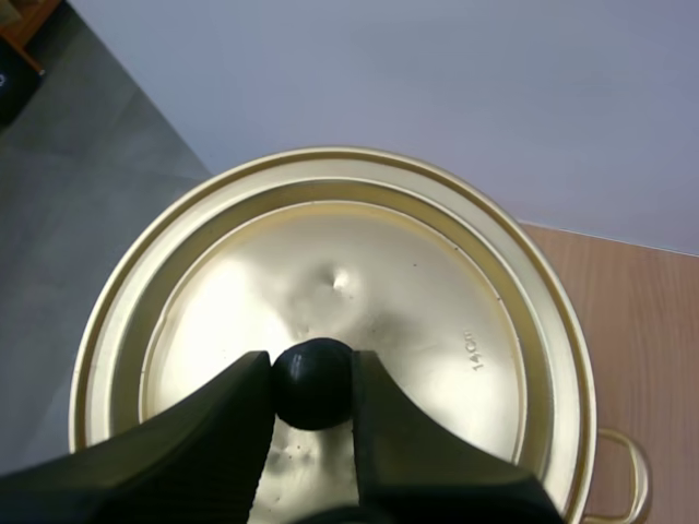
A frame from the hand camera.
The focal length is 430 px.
What's the range from the camera to the round golden metal lid @ (x=438, y=283)?
a. 0.919 m
b. 0.268 m
c. 0.144 m
d. 0.496 m
-> c
whether the spot at (x=114, y=104) is farther from the viewer than the spot at (x=590, y=66)
a. No
b. Yes
-> b
Which of the spot at (x=321, y=205) and the spot at (x=27, y=442) is at the front, depth-wise?
a. the spot at (x=321, y=205)
b. the spot at (x=27, y=442)
-> a
how far away is the spot at (x=102, y=157) from the camera in this shot
a. 5.787 m
b. 0.763 m
c. 2.946 m
d. 1.499 m
-> d
Can you tell me whether the spot at (x=170, y=356) or the spot at (x=650, y=373) is closer to the camera?
a. the spot at (x=170, y=356)
b. the spot at (x=650, y=373)
-> a
